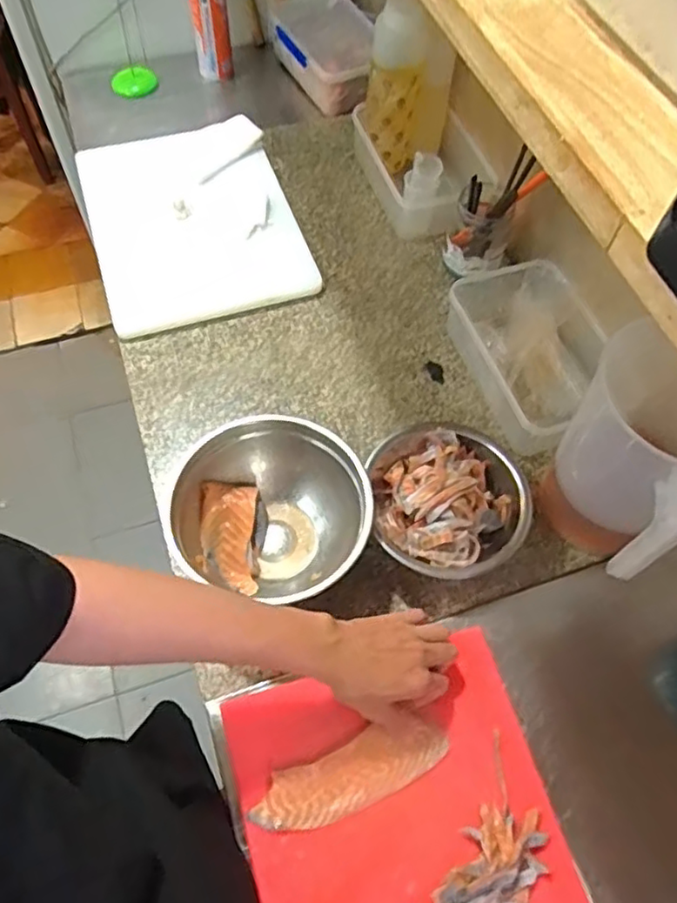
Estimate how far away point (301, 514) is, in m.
0.661
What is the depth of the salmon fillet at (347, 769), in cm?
60.7
